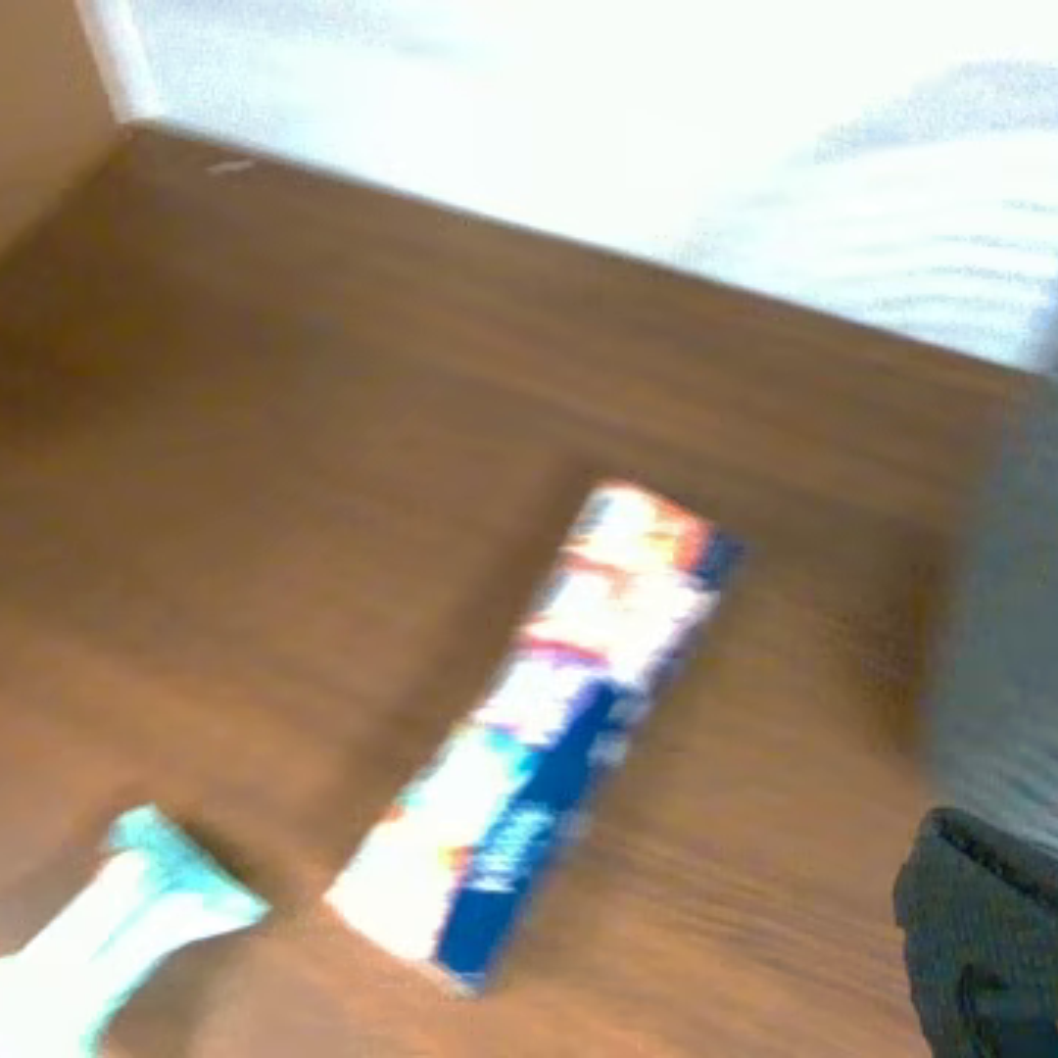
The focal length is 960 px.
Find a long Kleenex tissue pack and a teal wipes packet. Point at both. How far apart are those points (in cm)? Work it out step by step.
Long Kleenex tissue pack: at (433, 886), depth: about 42.6 cm
Teal wipes packet: at (42, 997), depth: about 41.7 cm
Offset across the image: about 17.9 cm
Depth offset = 42.6 - 41.7 = 0.9 cm
Straight-line distance = sqrt(offset across the image^2 + depth offset^2) = sqrt(17.9^2 + 0.9^2) = 17.9 cm
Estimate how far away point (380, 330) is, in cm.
67.5
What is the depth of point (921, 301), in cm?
62.4
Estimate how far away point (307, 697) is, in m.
0.536
